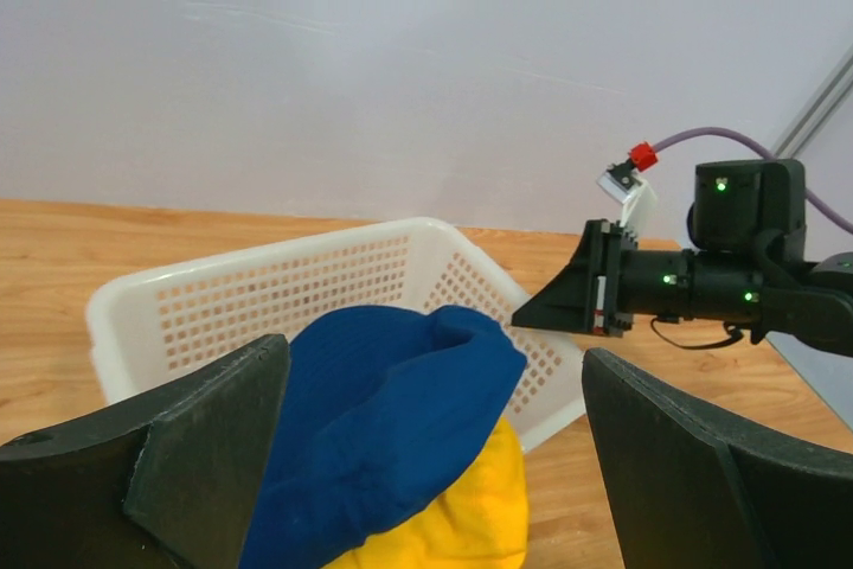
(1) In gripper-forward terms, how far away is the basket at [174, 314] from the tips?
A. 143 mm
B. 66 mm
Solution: A
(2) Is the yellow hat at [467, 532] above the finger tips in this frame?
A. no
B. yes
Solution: A
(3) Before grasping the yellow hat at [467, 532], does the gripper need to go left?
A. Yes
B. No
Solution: B
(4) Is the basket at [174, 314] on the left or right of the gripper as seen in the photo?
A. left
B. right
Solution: A
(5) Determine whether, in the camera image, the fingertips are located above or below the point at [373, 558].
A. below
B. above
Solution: B
